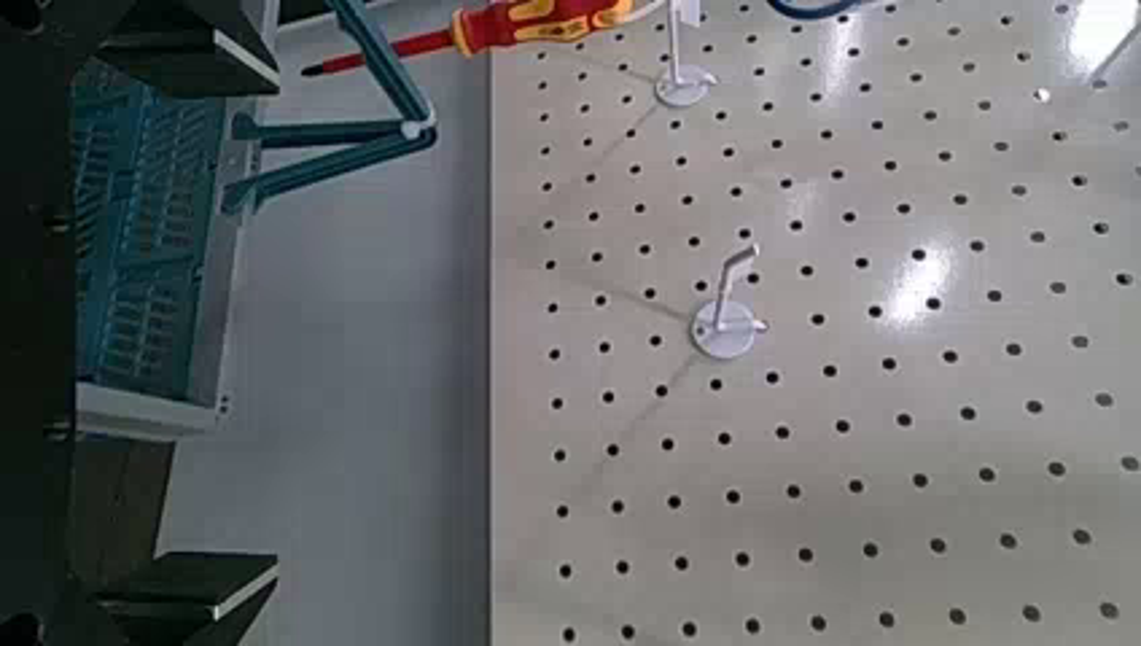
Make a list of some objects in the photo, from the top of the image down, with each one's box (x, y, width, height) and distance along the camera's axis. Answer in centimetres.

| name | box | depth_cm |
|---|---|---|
| beige pegboard | [492, 0, 649, 646] | 30.3 |
| white metal hook | [657, 0, 62, 108] | 38.1 |
| teal plastic basket | [73, 62, 150, 336] | 33.5 |
| white metal hook | [692, 245, 75, 113] | 31.6 |

